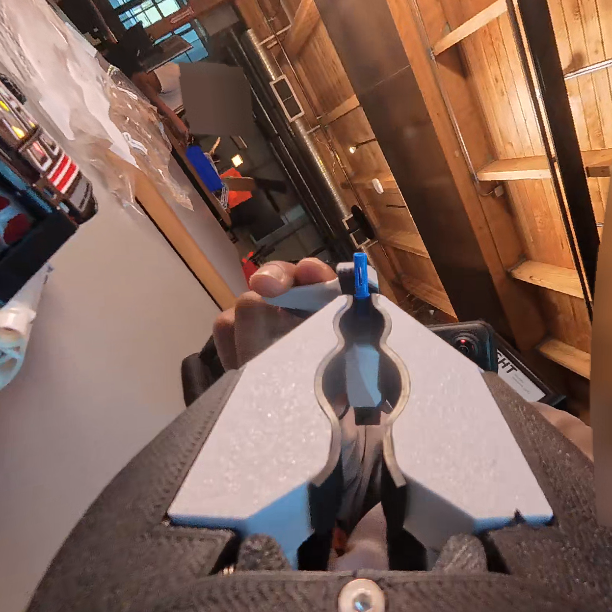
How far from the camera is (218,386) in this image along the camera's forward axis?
0.308 ft

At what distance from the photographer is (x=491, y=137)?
3977mm

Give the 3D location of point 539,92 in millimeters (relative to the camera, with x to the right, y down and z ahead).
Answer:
(1630, -1451, 2615)

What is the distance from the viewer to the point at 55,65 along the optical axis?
49.5cm

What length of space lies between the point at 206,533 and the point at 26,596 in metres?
0.102

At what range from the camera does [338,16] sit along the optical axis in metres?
4.304

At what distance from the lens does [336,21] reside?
172.15 inches

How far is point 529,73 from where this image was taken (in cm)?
264.1

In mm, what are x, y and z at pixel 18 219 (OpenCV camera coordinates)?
(-88, -26, 144)

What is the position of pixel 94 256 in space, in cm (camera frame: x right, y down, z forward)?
(-16.1, -3.5, 34.9)

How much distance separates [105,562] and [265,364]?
4.9 centimetres

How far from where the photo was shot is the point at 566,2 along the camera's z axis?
2589 millimetres

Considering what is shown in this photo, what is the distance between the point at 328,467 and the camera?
0.231 ft

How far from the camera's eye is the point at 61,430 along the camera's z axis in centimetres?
18.3
